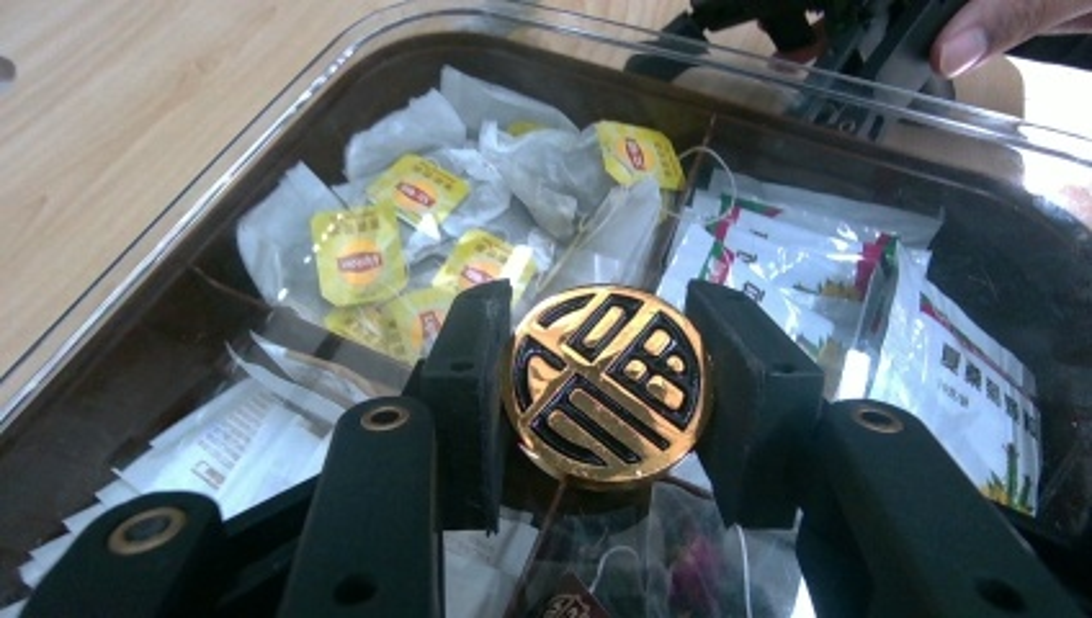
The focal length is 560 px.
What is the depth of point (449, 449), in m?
0.076
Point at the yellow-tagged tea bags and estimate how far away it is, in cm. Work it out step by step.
Position in the image: (387, 253)
Opposite edges: (349, 209), (367, 302)
Apparent size = sqrt((367 - 349)^2 + (302 - 209)^2) = 95 px
Physical size: about 3.3 cm
Depth = focal length * physical size / apparent size = 560 * 3.3 / 95 = 19.5 cm
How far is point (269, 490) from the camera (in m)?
0.158
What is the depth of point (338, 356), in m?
0.153
